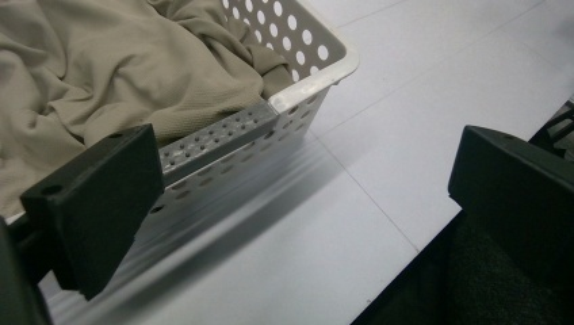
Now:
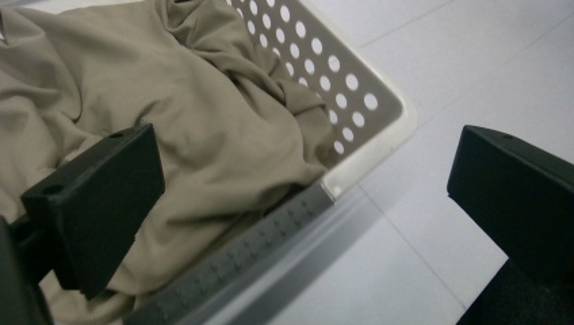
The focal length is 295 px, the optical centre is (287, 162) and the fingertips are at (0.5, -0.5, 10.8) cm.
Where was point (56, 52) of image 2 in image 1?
[45, 18]
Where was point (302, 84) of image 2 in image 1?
[269, 48]
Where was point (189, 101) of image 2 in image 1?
[164, 57]
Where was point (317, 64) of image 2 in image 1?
[279, 26]
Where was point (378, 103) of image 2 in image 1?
[328, 52]
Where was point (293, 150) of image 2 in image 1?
[250, 87]
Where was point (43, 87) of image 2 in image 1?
[32, 47]
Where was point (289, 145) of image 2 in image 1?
[248, 85]
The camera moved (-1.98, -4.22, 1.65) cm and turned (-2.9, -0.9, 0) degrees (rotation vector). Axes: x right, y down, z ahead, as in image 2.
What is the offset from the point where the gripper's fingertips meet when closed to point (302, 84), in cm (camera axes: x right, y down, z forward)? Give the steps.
Match in image 1: (269, 48)
Lens distortion: small
Without the rotation = (269, 48) rotated by (2.9, 0.9, 0) degrees = (273, 31)
Disparity in y = 31 − 84 = -53 px
Pixels from centre = 31 − 162 = -131 px
Depth = (focal length × move down − pixels from centre × move ahead) / disparity = (295 × (-4.22) − (-131) × 1.65) / (-53) = (-1244.9 − (-216.15)) / (-53) = -1028.75 / (-53) = 19.4 cm
Right of the camera = (x − centre x) × depth / focal length = (302 − 287) × 19.4 / 295 = 1.0 cm
Down from the camera = (y − centre y) × depth / focal length = (84 − 162) × 19.4 / 295 = -5.1 cm
From the fingertips = (right, down, depth) − fingertips = (1.0, -5.1, 19.4) − (0.5, -0.5, 10.8) = (0.5, -4.6, 8.6) cm
Is that point where the fingertips would close? no
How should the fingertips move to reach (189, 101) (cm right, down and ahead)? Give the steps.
Match in image 1: (164, 57)
Lens distortion: small
Without the rotation = (164, 57) rotated by (2.9, 0.9, 0) degrees = (167, 41)
Disparity in y = 41 − 101 = -60 px
Pixels from centre = 41 − 162 = -121 px
Depth = (focal length × move down − pixels from centre × move ahead) / disparity = (295 × (-4.22) − (-121) × 1.65) / (-60) = (-1244.9 − (-199.65)) / (-60) = -1045.25 / (-60) = 17.4 cm
Right of the camera = (x − centre x) × depth / focal length = (189 − 287) × 17.4 / 295 = -5.8 cm
Down from the camera = (y − centre y) × depth / focal length = (101 − 162) × 17.4 / 295 = -3.6 cm
From the fingertips = (right, down, depth) − fingertips = (-5.8, -3.6, 17.4) − (0.5, -0.5, 10.8) = (-6.3, -3.1, 6.6) cm
Is that point where the fingertips would close? no
